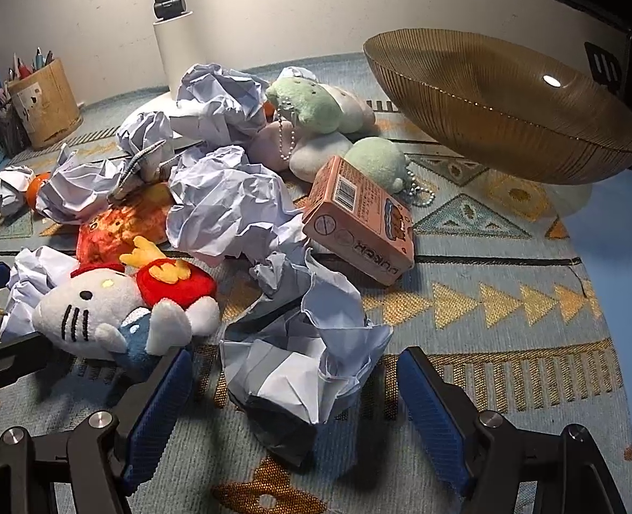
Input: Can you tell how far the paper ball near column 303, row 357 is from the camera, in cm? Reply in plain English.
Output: In this image, the depth of the paper ball near column 303, row 357 is roughly 10.9 centimetres.
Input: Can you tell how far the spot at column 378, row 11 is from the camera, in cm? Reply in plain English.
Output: In this image, the depth of the spot at column 378, row 11 is roughly 30.3 centimetres.
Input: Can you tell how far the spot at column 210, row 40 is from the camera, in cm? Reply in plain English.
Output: In this image, the depth of the spot at column 210, row 40 is roughly 33.8 centimetres.
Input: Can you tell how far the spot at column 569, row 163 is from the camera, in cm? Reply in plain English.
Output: In this image, the depth of the spot at column 569, row 163 is roughly 15.1 centimetres.
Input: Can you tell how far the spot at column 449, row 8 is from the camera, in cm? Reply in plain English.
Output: In this image, the depth of the spot at column 449, row 8 is roughly 28.5 centimetres.
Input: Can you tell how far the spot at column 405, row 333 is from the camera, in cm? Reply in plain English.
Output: In this image, the depth of the spot at column 405, row 333 is roughly 15.0 centimetres.
